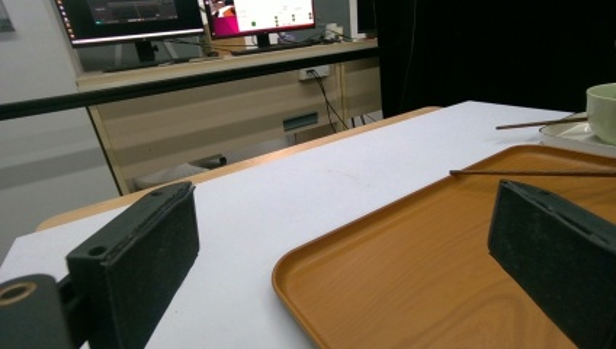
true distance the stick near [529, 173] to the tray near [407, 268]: 19.9cm
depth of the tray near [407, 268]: 23.3cm
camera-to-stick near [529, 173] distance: 32.9cm
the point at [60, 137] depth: 113.3cm
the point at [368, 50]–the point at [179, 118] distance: 87.7cm
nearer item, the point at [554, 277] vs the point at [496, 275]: the point at [554, 277]
